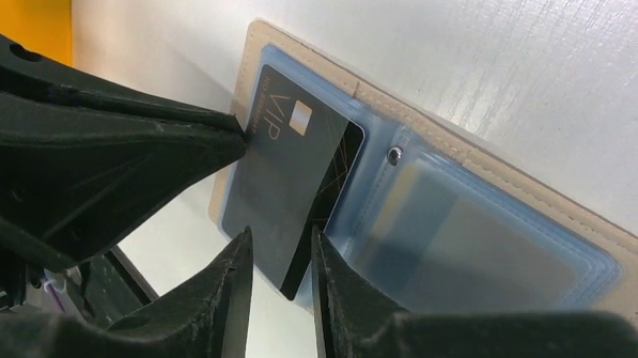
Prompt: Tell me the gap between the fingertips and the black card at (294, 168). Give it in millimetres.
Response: Around 30 millimetres, I'd say.

